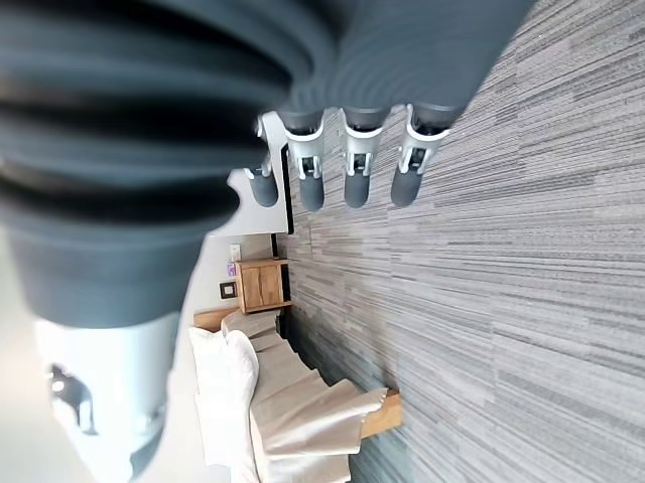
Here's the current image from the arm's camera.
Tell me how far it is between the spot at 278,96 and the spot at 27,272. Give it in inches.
Roughly 2.7 in in a straight line.

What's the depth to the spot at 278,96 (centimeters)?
About 6.8 cm from the camera.

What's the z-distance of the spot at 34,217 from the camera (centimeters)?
Close to 6.0 cm.

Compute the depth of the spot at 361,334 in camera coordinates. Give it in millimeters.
The depth is 1289 mm.

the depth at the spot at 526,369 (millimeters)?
I'd say 632 mm.

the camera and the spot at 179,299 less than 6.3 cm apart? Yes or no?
No

